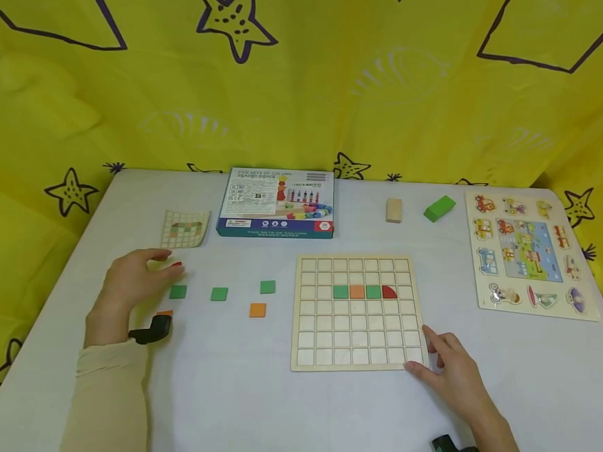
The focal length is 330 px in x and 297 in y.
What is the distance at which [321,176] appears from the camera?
70.0cm

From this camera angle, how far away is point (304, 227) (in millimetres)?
634

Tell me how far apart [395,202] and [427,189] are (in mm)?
94

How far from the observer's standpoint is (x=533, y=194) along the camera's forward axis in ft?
2.216

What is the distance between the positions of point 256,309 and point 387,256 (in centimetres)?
26.2

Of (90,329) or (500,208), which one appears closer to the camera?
(90,329)

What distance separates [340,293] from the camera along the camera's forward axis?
1.919 ft

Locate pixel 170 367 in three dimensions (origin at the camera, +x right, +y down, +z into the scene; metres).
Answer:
(-0.202, 0.245, 0.541)

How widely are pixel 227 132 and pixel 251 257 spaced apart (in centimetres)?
25.9

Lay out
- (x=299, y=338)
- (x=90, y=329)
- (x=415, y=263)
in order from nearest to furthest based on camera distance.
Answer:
(x=90, y=329)
(x=299, y=338)
(x=415, y=263)

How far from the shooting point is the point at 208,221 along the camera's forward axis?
681mm

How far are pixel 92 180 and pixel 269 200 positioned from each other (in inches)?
14.89

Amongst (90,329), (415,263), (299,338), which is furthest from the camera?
(415,263)

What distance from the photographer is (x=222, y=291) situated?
600mm

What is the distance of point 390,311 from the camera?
0.561 meters

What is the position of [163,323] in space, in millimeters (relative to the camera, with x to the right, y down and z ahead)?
(-208, 164, 528)

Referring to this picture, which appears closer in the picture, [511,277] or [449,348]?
[449,348]

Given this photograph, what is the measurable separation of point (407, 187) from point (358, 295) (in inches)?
11.96

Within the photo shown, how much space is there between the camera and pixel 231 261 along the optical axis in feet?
2.065

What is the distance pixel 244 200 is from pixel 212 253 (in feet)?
0.424

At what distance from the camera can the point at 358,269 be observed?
60.4cm

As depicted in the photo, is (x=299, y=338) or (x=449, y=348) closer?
(x=449, y=348)

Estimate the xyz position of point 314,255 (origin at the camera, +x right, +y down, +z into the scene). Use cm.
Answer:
(2.5, 6.3, 62.4)
